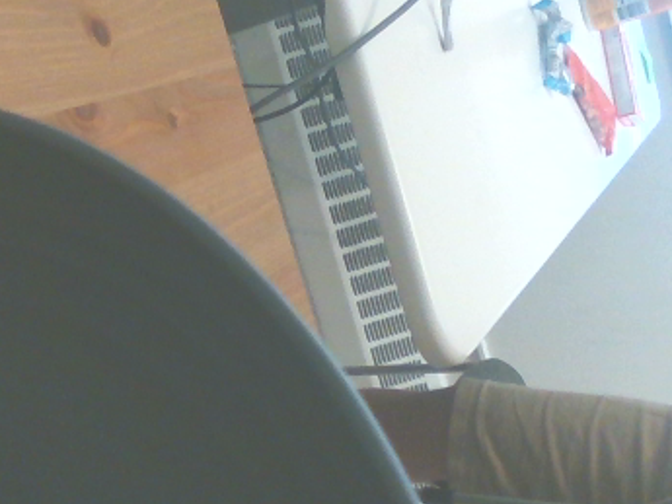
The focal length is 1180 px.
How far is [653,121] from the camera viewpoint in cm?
186.3

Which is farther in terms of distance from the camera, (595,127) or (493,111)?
(595,127)

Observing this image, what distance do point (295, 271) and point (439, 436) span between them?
994 mm

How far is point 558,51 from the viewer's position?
4.122 feet

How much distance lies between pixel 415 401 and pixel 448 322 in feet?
2.801

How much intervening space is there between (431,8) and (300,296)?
0.359 metres

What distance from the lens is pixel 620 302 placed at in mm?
2305

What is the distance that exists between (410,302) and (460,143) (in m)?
0.188

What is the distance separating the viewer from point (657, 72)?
2187 millimetres

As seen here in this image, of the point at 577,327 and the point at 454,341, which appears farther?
the point at 577,327

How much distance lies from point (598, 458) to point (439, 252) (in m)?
0.781

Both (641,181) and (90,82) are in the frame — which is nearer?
(90,82)

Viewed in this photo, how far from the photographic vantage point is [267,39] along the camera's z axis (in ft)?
7.353

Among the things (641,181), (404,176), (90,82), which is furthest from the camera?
(641,181)

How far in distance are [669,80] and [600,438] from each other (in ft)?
2.924

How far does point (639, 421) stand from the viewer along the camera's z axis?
1.530 meters

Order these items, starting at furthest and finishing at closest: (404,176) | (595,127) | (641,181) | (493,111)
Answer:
(641,181)
(595,127)
(493,111)
(404,176)

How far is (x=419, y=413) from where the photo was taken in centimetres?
162.8

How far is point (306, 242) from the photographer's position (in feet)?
7.723

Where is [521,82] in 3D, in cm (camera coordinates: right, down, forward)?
(17.4, -16.1, 114.7)

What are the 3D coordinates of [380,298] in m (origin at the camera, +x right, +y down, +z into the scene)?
(0.088, 0.092, 2.332)

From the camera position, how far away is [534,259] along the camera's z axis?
41.29 inches

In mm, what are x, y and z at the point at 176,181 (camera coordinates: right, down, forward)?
(-75, -33, 551)
